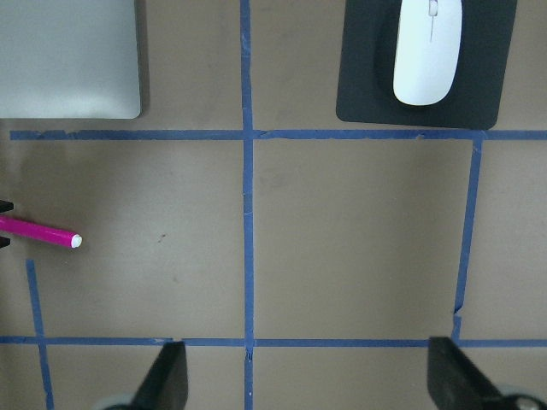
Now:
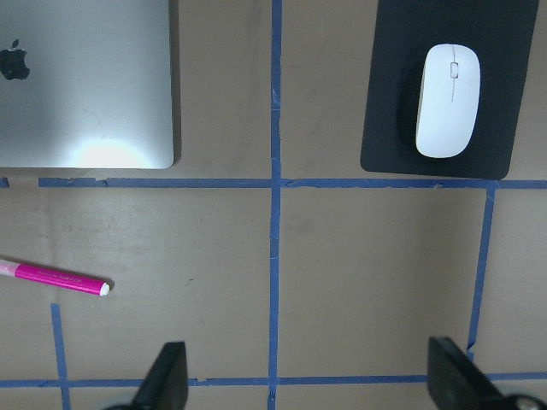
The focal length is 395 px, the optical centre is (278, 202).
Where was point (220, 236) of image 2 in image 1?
[191, 190]
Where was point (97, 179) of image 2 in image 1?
[66, 132]
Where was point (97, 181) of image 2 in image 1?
[66, 134]
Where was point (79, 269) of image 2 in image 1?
[51, 224]
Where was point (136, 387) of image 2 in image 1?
[112, 345]
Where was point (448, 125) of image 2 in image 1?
[427, 68]
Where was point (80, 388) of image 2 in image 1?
[57, 345]
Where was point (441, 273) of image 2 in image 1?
[424, 231]
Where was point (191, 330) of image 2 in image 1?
[165, 289]
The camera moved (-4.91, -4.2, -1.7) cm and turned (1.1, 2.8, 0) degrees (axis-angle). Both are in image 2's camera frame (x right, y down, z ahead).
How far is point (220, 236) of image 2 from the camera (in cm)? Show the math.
In image 1: (191, 190)
Lens distortion: small
Without the rotation = (191, 190) rotated by (-1.1, -2.8, 0) degrees = (171, 197)
Disparity in x = 171 - 220 = -49 px
Pixels from centre = 171 - 278 = -107 px
Depth = (focal length · move right - pixels from centre · move ahead) / disparity = (395 · (-4.91) - (-107) · (-1.7)) / (-49) = (-1939.45 - 181.9) / (-49) = -2121.35 / (-49) = 43.3 cm
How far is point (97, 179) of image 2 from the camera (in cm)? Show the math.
In image 1: (66, 132)
Lens distortion: small
Without the rotation = (66, 132) rotated by (-1.1, -2.8, 0) degrees = (41, 138)
Disparity in x = 41 - 97 = -56 px
Pixels from centre = 41 - 278 = -237 px
Depth = (focal length · move right - pixels from centre · move ahead) / disparity = (395 · (-4.91) - (-237) · (-1.7)) / (-56) = (-1939.45 - 402.9) / (-56) = -2342.35 / (-56) = 41.8 cm
